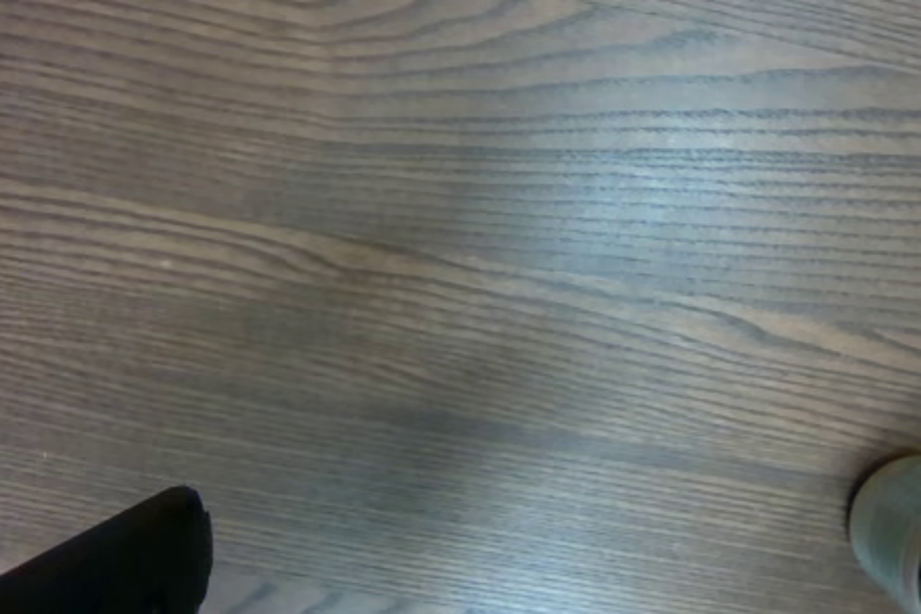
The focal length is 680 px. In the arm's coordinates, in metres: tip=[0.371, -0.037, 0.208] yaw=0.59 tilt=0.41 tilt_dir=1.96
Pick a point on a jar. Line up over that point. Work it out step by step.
Jar: at (905, 523)
Where the gripper would land: (514, 332)
Offset right in the image ≈ 0.046 m
Offset up in the image ≈ 0.003 m
Image right, in the arm's axes = (cos(yaw), sin(yaw)) = (cos(0.59), sin(0.59)) = (0.831, 0.556)
Image up, in the arm's axes = (-sin(yaw), cos(yaw)) = (-0.556, 0.831)
Move = offset right · image right + offset up · image up = 0.046 · (0.831, 0.556) + 0.003 · (-0.556, 0.831) = (0.037, 0.028) m
Target = tip + move = (0.371, -0.037) + (0.037, 0.028) = (0.408, -0.009) m
Length of the move = √(0.037² + 0.028²) = 0.046 m
Lined up already (within 0.02 m)? 0.046 ≥ 0.02, so no
